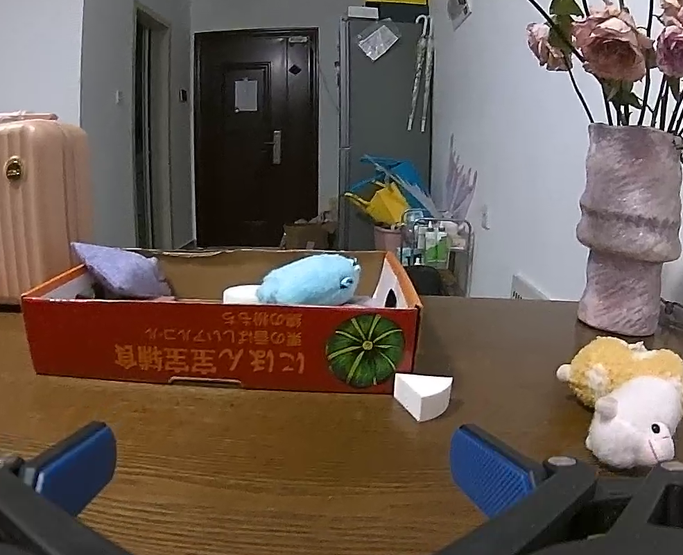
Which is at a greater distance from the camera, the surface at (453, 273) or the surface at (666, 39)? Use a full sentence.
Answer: Comparing how far the surface at (453, 273) and the surface at (666, 39) are from the camera, the farther is the surface at (453, 273).
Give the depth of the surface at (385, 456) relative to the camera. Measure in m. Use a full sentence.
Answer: The scene depth at the surface at (385, 456) is 0.31 metres.
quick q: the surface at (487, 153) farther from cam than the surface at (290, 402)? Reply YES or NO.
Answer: YES
